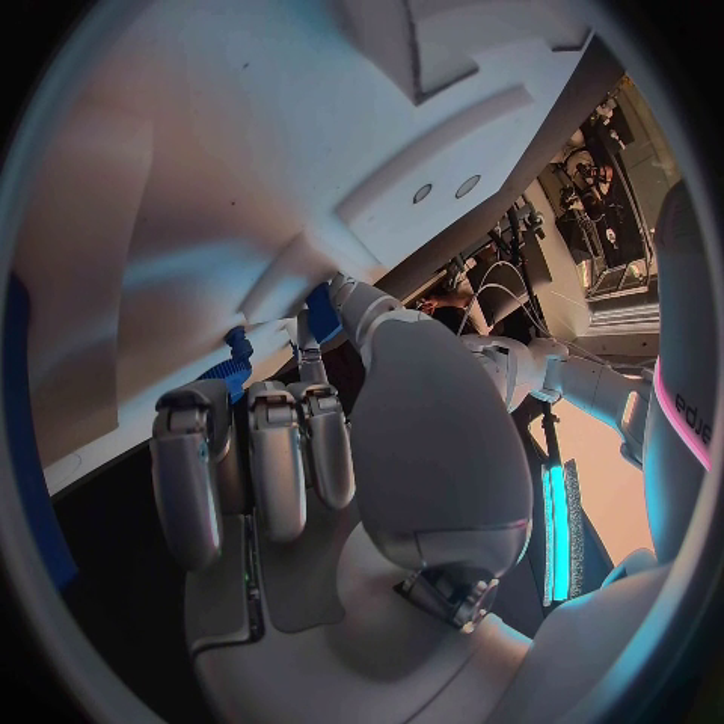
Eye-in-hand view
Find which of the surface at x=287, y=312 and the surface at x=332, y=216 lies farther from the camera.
The surface at x=287, y=312.
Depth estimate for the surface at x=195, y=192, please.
Roughly 0.037m.
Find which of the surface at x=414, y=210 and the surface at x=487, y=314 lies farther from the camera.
The surface at x=487, y=314.
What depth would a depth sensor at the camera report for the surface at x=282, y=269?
Roughly 0.091m.
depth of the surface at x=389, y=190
Roughly 0.078m.
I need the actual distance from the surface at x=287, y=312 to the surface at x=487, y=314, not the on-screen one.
Roughly 1.417m.
